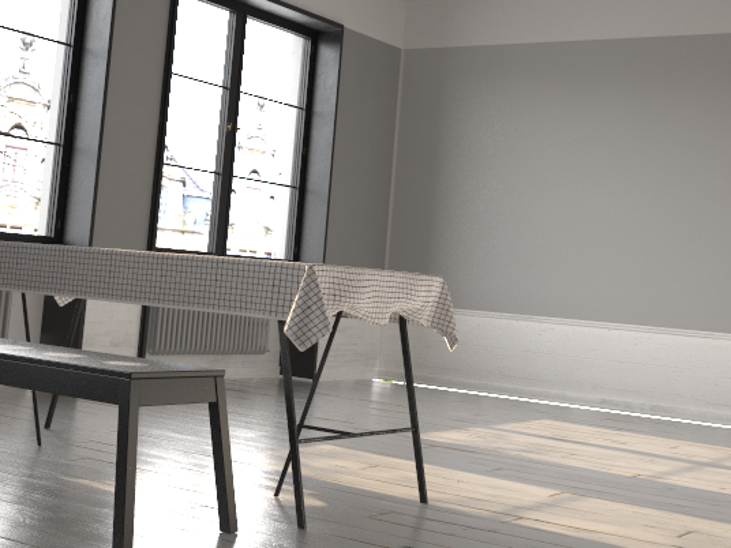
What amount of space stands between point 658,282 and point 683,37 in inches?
67.4

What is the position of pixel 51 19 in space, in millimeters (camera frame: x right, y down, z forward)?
(-12183, -9836, 45936)

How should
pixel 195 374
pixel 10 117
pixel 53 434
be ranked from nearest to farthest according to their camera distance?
1. pixel 195 374
2. pixel 53 434
3. pixel 10 117

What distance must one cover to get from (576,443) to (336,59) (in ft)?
12.2

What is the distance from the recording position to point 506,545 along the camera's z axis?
366cm

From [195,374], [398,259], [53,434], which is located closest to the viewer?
[195,374]

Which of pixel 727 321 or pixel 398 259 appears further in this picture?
pixel 398 259

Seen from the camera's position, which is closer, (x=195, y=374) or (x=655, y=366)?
(x=195, y=374)

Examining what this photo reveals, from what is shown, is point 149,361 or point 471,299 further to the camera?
point 471,299

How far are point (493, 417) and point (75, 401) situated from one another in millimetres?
2464

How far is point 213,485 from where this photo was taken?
424 cm

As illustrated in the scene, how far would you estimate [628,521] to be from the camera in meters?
4.23

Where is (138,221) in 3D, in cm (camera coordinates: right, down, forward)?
(-136, -32, 723)

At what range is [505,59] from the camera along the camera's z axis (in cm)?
907

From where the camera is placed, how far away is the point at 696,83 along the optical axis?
8.25 m

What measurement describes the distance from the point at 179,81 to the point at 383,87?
44.1 metres

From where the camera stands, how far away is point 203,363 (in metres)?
8.26

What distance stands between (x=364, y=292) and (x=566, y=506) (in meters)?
1.21

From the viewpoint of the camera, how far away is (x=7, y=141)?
44680mm

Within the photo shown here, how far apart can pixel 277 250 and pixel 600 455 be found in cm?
375

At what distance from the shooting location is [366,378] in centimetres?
937

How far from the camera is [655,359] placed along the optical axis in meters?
8.33

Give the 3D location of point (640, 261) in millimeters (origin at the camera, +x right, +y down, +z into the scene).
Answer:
(1905, -94, 8420)
